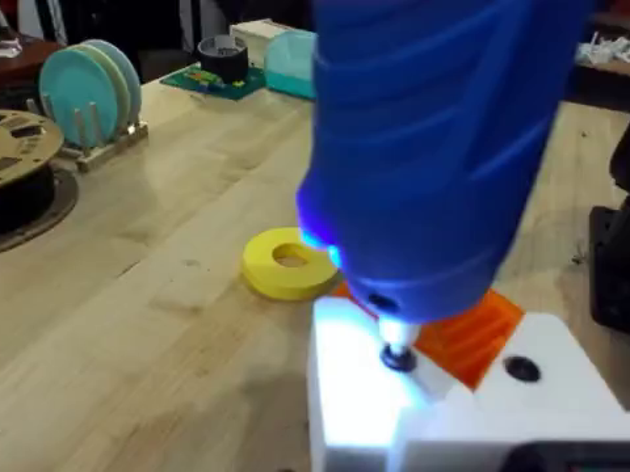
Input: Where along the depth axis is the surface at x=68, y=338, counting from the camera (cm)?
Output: 35.5 centimetres
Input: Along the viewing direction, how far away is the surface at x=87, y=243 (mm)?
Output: 450 millimetres
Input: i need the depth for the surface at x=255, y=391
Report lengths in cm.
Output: 33.1 centimetres
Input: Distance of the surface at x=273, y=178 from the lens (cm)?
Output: 57.8 centimetres
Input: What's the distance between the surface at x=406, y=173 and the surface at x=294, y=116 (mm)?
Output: 683 millimetres
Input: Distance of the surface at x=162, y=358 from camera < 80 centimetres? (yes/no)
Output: yes
